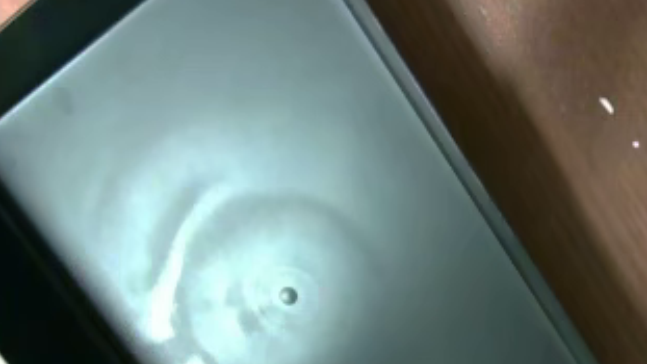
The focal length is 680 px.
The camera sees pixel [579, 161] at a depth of 9.7 in.
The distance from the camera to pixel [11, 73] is 10.2 in.
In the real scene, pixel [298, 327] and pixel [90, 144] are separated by 4.4 in, point to point.
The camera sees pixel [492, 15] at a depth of 9.5 in.
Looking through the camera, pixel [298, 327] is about 10.8 in away.
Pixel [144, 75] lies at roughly 10.5 in from the camera.
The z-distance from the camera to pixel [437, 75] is 9.8 in.
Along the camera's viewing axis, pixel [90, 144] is 10.9 in out.
